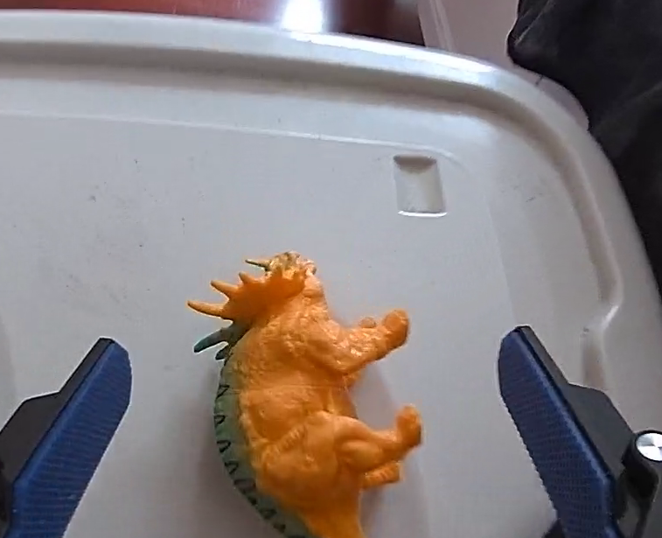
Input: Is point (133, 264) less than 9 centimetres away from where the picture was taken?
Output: No
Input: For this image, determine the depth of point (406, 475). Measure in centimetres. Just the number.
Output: 15.8
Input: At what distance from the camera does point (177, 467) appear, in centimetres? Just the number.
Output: 14.6
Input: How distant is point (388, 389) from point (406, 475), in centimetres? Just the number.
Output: 2.8
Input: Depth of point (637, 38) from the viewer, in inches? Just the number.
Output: 9.0
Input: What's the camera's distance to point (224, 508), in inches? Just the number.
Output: 5.6
